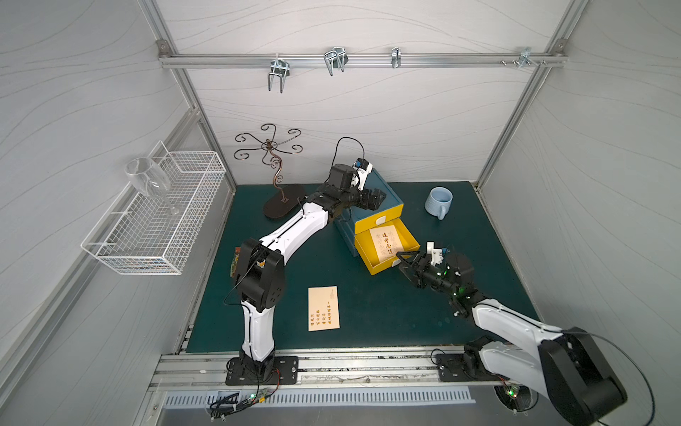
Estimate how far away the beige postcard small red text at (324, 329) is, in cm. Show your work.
Actual span: about 9.8 cm
Edge pixels: (308, 331), (339, 327)
Span in the image = sqrt((339 - 308)^2 + (331 - 327)^2) = 31 px
Focal length: about 260 px
Distance from the camera = focal length * actual span / span in the image = 260 * 9.8 / 31 = 82.2 cm
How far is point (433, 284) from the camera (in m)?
0.739
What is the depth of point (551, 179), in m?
0.849
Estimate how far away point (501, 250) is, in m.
1.024
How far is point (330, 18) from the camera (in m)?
0.761
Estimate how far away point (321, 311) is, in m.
0.860
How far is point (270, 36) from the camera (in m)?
0.793
